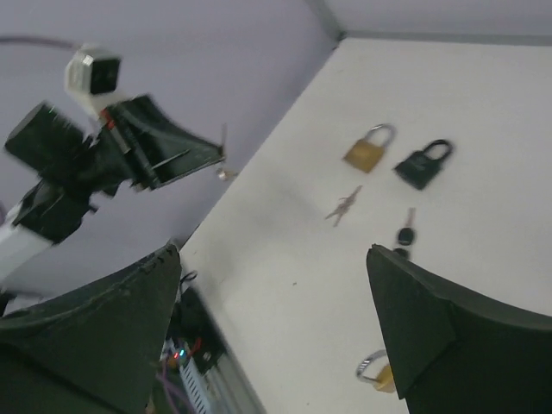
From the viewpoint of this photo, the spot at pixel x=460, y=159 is 19.9in away.
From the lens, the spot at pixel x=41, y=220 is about 16.2in away.
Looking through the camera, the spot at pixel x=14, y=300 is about 22.6in away.
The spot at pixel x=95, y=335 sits 3.1in from the camera.
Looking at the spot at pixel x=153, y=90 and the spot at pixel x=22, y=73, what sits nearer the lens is the spot at pixel x=22, y=73.
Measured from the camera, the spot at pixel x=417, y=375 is 3.8in away.
